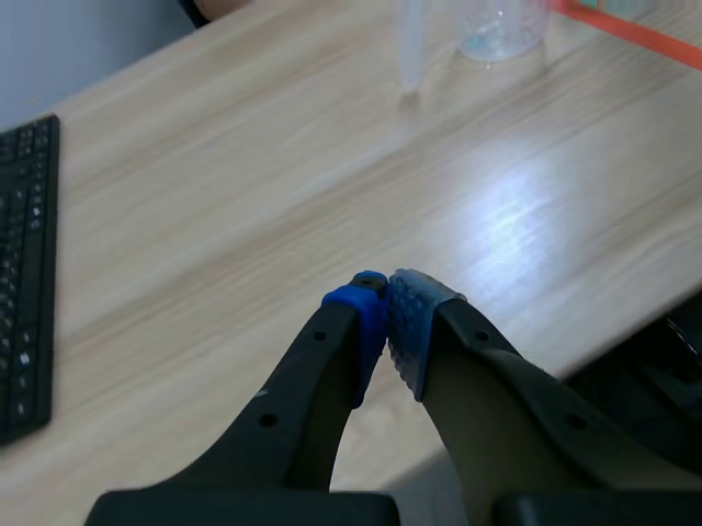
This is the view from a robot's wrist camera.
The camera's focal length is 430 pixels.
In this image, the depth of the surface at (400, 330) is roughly 4 inches.
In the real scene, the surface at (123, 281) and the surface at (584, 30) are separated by 17 inches, point to point.
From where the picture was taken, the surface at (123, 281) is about 13 inches away.
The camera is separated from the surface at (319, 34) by 19 inches.
